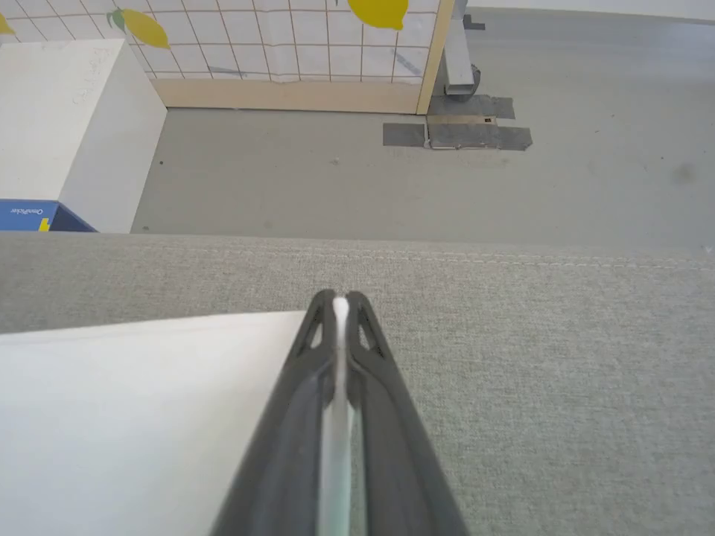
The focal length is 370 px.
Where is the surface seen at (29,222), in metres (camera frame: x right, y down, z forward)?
(-0.400, -0.055, 0.409)

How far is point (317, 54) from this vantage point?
1.817 ft

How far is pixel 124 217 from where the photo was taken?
21.73 inches

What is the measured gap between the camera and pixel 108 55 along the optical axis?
513 millimetres

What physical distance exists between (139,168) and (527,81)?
2.353 feet

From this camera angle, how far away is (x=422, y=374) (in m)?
0.148

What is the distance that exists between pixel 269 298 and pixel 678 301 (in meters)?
0.187

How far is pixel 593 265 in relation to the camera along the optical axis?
0.185 m

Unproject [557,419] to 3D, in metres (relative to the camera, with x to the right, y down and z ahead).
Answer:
(0.074, 0.056, 0.142)

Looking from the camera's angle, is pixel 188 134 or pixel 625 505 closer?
pixel 625 505

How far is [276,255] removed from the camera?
18.7 cm

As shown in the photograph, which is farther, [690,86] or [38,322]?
[690,86]

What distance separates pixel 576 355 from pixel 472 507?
7.4 cm

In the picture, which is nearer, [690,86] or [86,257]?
[86,257]

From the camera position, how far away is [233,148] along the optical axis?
636 millimetres

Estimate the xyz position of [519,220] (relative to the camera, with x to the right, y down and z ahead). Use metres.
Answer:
(0.249, -0.073, 0.589)

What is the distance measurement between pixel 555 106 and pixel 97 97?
0.752m

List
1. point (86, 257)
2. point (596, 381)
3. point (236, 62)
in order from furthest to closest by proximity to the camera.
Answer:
point (236, 62), point (86, 257), point (596, 381)

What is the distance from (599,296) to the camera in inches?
6.85

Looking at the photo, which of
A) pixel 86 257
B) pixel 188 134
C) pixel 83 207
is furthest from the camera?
pixel 188 134

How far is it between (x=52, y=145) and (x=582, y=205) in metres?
0.778

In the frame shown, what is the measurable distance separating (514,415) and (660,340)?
0.251ft

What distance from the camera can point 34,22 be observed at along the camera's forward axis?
495mm
